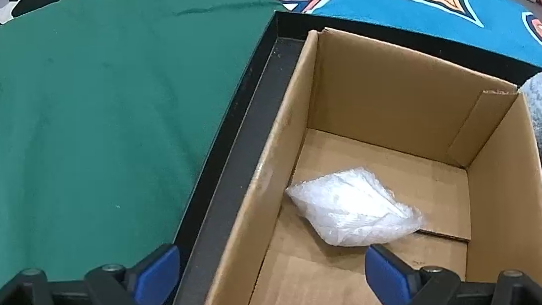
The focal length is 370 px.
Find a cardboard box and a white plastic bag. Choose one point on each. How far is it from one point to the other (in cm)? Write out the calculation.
Cardboard box: pixel (504, 187), depth ~ 19.0 cm
White plastic bag: pixel (351, 207), depth ~ 20.0 cm
Gap in the image plane ~ 9.7 cm
Depth gap = 20.0 - 19.0 = 1.0 cm
Distance = sqrt(gap in the image plane**2 + depth gap**2) = sqrt(9.7**2 + 1.0**2) = 9.8 cm
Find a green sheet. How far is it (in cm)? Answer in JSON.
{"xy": [55, 128], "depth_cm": 30.5}
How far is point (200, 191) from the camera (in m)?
0.234
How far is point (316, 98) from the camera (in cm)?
25.7
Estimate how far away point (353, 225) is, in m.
0.196
